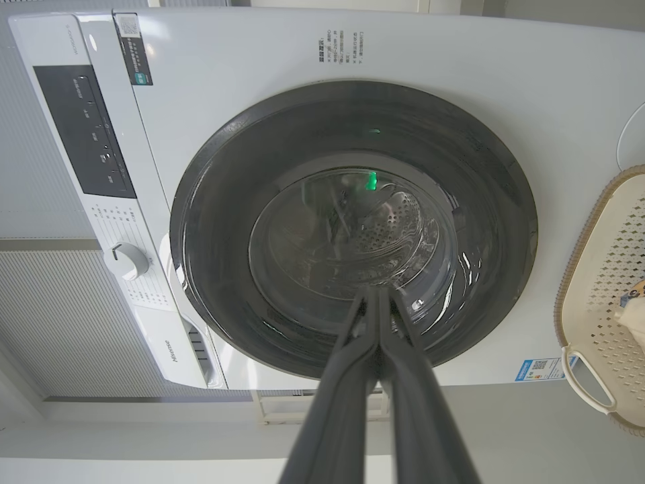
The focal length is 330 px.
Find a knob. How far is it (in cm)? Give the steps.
Pixel: (125, 259)
Opposite edges: (114, 245), (138, 276)
Apparent span = sqrt((138 - 114)^2 + (276 - 245)^2) = 39 px
Real span ≈ 5.1 cm
Distance = focal length * real span / apparent span = 330 * 5.1 / 39 = 43.2 cm
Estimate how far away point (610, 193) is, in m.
0.402
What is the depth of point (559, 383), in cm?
70.5
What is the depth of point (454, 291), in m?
0.481
